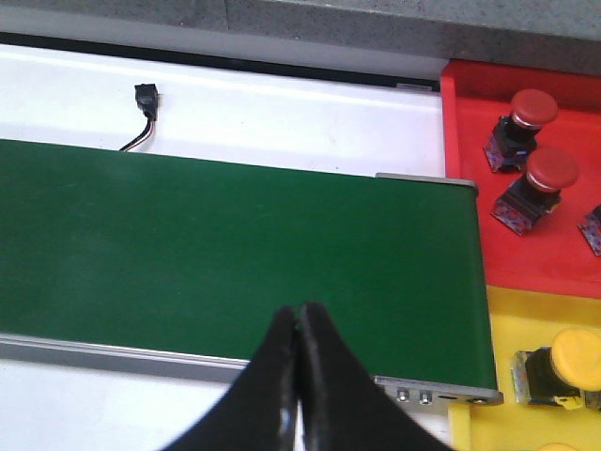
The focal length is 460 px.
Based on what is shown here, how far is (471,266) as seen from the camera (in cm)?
32.0

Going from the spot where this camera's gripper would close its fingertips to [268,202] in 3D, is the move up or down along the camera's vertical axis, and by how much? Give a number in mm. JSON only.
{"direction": "up", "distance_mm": 41}

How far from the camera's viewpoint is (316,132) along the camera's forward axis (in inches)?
18.48

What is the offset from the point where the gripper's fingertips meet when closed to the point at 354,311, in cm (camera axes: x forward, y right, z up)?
(18.4, 3.4, -3.1)

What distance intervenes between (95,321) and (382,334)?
7.12 inches

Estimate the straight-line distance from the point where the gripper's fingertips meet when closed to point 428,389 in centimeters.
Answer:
19.2

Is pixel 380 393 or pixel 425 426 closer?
pixel 380 393

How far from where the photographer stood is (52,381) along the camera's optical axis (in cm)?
33.9

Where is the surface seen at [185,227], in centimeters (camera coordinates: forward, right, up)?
(32.8, -7.9, -0.9)

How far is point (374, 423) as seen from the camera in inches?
2.61

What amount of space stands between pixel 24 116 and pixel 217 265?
0.983ft

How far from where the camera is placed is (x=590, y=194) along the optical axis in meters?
0.433

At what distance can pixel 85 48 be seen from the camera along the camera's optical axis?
52.0cm

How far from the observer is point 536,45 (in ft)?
1.379

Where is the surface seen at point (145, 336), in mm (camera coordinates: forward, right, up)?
(288, -94, -76)

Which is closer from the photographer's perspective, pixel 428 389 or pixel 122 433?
pixel 428 389

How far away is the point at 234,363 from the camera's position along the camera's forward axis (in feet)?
0.929

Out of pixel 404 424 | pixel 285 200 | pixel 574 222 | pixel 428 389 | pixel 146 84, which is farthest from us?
pixel 146 84

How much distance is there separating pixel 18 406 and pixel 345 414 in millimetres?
348

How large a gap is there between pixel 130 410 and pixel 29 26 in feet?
1.388

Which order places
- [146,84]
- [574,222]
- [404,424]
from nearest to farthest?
[404,424] < [574,222] < [146,84]

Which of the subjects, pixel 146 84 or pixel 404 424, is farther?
pixel 146 84

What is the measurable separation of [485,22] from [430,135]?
0.366 ft

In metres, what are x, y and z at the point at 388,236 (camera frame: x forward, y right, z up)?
(0.329, 0.065, -0.015)

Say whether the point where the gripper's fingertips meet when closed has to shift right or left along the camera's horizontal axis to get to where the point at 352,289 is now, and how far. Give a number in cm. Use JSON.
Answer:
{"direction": "right", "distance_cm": 3.4}

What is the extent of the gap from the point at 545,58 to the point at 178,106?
0.357m

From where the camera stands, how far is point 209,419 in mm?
68
